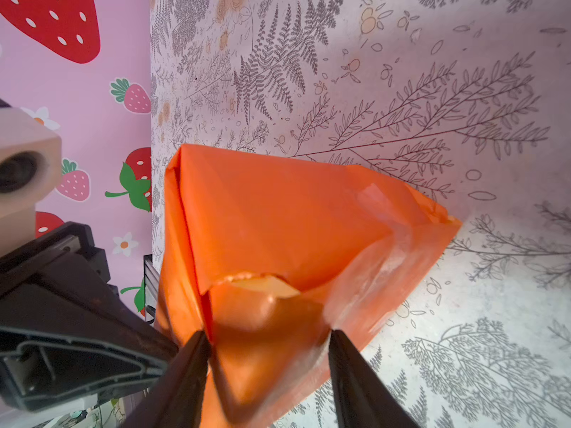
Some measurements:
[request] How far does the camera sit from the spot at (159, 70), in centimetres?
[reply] It's roughly 49.4 centimetres from the lens.
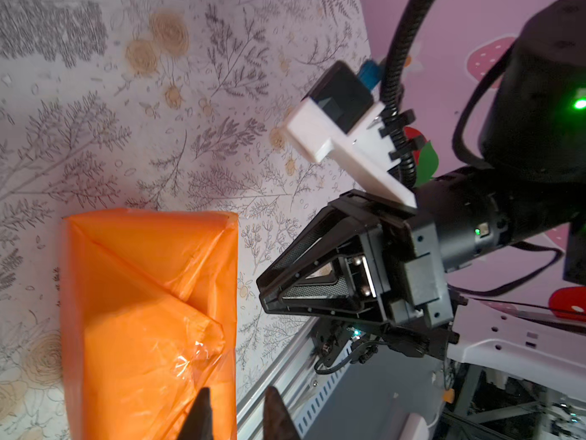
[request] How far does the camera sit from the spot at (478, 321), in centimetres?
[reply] It's roughly 38.3 centimetres from the lens.
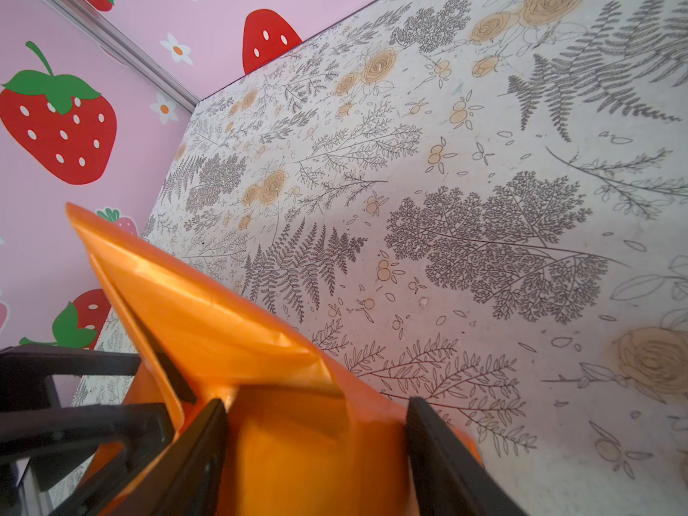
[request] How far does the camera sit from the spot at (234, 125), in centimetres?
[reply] It's roughly 47.8 centimetres from the lens.
